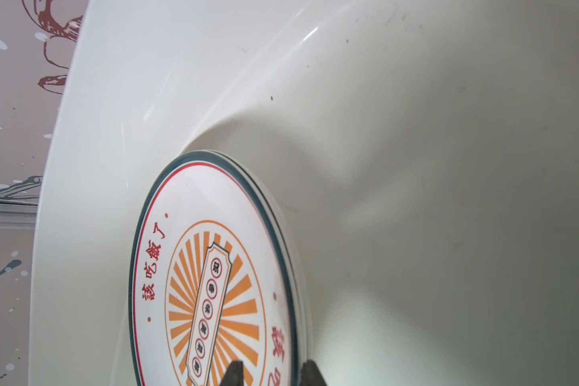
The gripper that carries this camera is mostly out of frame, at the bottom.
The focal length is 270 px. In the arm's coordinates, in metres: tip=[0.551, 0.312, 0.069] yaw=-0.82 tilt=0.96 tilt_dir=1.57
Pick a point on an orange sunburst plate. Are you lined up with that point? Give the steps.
Orange sunburst plate: pixel (213, 300)
Where the gripper would land if lowered vertically: (300, 360)
Gap right in the picture ≈ -0.071 m
Gap up in the picture ≈ 0.014 m
Picture right, in the arm's axes = (cos(yaw), sin(yaw)) = (cos(-0.82), sin(-0.82)) = (0.682, -0.731)
Picture up, in the arm's axes = (-sin(yaw), cos(yaw)) = (0.731, 0.682)
Move = gap right × picture right + gap up × picture up = -0.071 × (0.682, -0.731) + 0.014 × (0.731, 0.682) = (-0.038, 0.061) m
Goal = tip + move = (0.551, 0.312) + (-0.038, 0.061) = (0.513, 0.373) m
Length of the move = √((-0.038)² + 0.061²) = 0.072 m
Lined up (within 0.02 m)? 0.072 ≥ 0.02, so no
